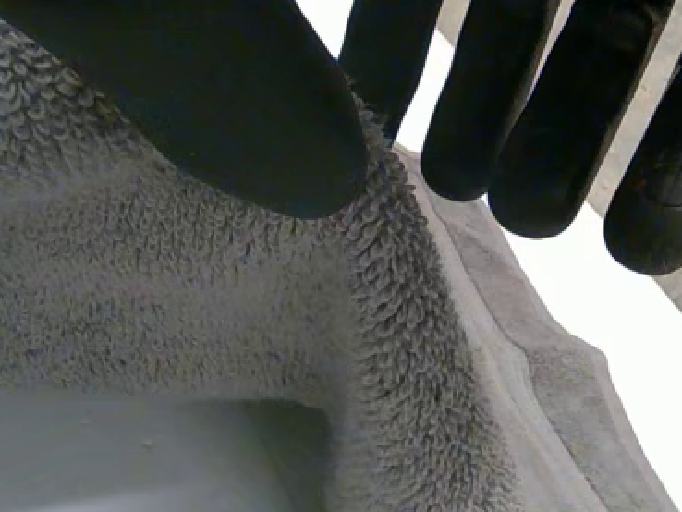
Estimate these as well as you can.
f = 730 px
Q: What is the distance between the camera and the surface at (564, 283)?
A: around 532 millimetres
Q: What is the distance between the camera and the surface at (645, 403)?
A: around 461 millimetres
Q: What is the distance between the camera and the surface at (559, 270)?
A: around 544 millimetres
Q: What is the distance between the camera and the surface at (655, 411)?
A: around 462 millimetres
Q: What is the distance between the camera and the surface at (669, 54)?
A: around 694 millimetres
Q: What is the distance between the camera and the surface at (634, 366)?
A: around 496 millimetres
